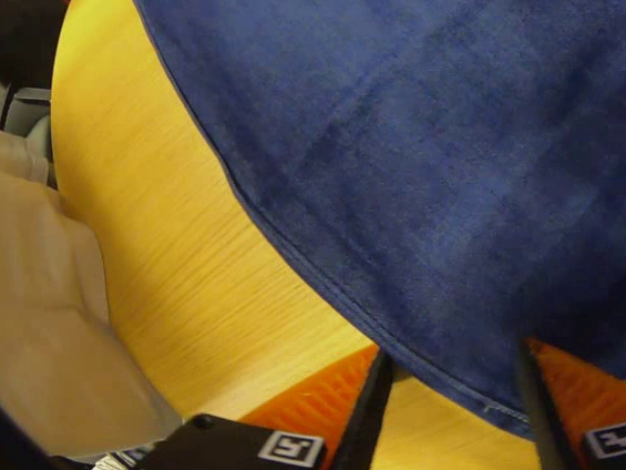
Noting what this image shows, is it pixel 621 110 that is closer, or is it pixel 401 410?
pixel 621 110

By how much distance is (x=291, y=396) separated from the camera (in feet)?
0.36

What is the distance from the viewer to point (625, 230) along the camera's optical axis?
0.314ft

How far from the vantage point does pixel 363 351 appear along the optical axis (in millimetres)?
139

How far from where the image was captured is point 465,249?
4.81 inches

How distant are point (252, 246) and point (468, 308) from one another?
99 millimetres

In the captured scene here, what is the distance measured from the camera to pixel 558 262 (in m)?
0.11

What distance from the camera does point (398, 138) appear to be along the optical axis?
0.430 ft

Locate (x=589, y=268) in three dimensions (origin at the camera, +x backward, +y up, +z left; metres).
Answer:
(-0.103, -0.018, -0.101)

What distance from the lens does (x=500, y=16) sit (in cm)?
10.8

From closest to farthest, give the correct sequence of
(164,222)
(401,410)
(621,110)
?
(621,110)
(401,410)
(164,222)

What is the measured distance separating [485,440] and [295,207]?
14.8 centimetres

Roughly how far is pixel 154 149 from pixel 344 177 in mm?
128

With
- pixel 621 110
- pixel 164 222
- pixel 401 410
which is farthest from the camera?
pixel 164 222

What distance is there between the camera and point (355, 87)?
5.39 inches

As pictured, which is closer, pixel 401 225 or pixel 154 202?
pixel 401 225

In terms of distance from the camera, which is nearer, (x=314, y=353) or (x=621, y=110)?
(x=621, y=110)

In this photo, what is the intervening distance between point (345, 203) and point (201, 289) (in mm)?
97

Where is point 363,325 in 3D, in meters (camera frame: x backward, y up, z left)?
(-0.139, -0.041, -0.018)

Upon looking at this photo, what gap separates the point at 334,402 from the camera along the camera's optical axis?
0.10 metres

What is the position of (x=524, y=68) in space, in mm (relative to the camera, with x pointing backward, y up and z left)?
(-107, 76, -79)

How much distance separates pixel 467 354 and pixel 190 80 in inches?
8.19

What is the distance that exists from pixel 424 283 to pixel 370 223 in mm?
34
